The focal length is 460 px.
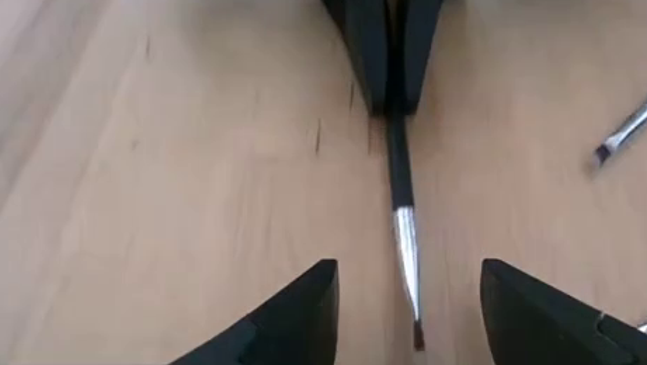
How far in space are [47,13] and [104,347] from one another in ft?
0.486

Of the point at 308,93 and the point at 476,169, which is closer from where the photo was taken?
the point at 476,169

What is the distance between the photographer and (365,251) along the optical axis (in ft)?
0.411

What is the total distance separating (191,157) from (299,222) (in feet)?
0.142

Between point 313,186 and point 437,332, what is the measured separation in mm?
56

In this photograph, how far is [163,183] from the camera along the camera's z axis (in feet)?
0.475

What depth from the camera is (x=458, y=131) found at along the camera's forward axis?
0.481ft

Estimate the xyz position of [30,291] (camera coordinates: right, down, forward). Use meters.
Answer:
(-0.078, 0.029, 0.128)

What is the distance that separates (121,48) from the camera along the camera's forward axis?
0.183 meters

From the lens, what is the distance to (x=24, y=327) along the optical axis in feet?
0.402

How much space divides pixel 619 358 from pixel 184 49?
0.170 metres

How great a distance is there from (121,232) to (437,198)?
0.092 m

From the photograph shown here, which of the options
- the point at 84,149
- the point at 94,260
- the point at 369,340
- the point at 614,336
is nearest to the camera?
the point at 614,336

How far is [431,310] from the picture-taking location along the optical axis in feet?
0.374

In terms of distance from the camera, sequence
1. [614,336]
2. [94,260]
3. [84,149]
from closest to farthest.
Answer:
[614,336], [94,260], [84,149]

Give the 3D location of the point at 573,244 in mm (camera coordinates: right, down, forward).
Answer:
(70, 17, 120)

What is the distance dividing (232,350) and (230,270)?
0.064 metres

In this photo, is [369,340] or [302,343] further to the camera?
[369,340]

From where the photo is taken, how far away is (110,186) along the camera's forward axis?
146 millimetres

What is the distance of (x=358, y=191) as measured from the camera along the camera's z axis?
0.449 ft

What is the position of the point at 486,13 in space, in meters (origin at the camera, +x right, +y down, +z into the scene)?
(0.066, -0.068, 0.180)

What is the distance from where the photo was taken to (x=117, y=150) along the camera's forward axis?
0.154 meters
